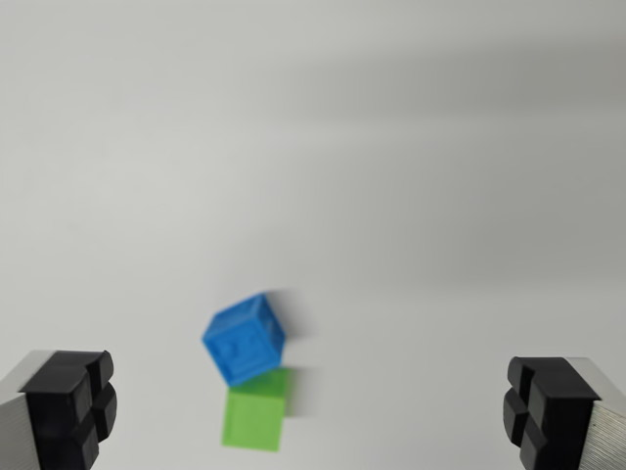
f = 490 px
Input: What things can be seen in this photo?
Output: Two small coloured blocks lie on a pale surface, with the two dark-tipped gripper fingers at the edges.
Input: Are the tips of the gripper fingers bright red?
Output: No, they are black.
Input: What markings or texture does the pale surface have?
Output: It looks smooth and plain, with only soft shadows across it.
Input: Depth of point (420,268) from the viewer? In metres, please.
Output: 0.472
